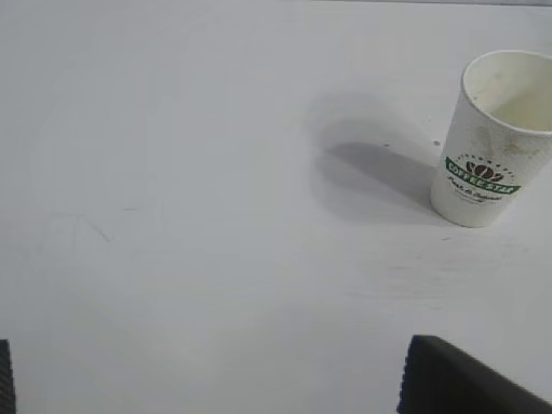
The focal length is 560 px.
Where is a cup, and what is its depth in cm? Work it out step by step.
Pixel: (498, 146)
Edges: (476, 226), (524, 52)
Apparent size = √((524 − 476)² + (226 − 52)²) = 180 px
Real size ≈ 13.2 cm
Distance = focal length × real size / apparent size = 560 × 13.2 / 180 = 41.1 cm
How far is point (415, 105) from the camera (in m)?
0.546
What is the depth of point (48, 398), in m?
0.375
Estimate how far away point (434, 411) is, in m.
0.110
